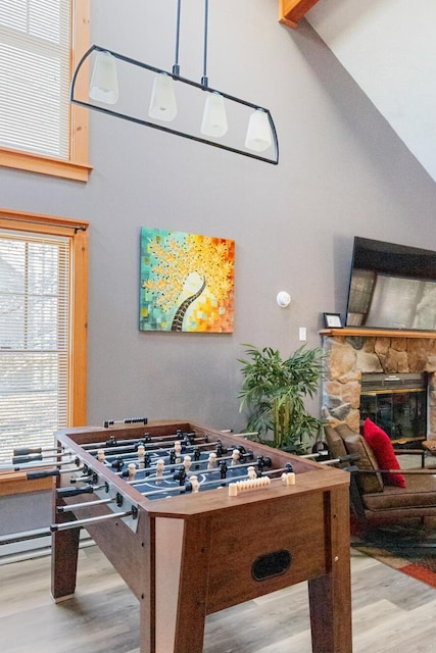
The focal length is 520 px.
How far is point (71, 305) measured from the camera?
373 centimetres

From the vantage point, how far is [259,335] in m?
4.64

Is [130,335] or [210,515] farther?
[130,335]

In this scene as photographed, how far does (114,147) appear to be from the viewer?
386 cm

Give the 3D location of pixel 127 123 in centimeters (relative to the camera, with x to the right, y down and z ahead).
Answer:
(-70, -157, 390)

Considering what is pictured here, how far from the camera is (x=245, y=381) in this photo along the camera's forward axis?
435 cm

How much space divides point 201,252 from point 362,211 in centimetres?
205

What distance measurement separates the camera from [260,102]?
177 inches

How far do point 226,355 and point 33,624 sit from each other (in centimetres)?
228

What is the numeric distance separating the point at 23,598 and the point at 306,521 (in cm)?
189

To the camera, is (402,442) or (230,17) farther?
(402,442)

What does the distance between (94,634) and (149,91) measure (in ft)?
11.6

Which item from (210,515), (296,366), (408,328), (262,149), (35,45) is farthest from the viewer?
(408,328)

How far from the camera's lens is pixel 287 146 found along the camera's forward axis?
4705 millimetres

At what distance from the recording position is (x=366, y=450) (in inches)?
138

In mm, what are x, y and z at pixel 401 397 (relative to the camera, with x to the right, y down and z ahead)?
(2041, 772, 5741)

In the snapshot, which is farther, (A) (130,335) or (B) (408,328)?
(B) (408,328)

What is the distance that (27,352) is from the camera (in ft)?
12.0

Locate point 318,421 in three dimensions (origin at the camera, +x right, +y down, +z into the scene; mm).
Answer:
(825, 767, 4311)

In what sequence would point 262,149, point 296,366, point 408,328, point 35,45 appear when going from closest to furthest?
1. point 262,149
2. point 35,45
3. point 296,366
4. point 408,328

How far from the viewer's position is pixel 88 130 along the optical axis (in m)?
3.73

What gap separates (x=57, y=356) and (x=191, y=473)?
1.79 meters

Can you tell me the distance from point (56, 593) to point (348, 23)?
5090 mm
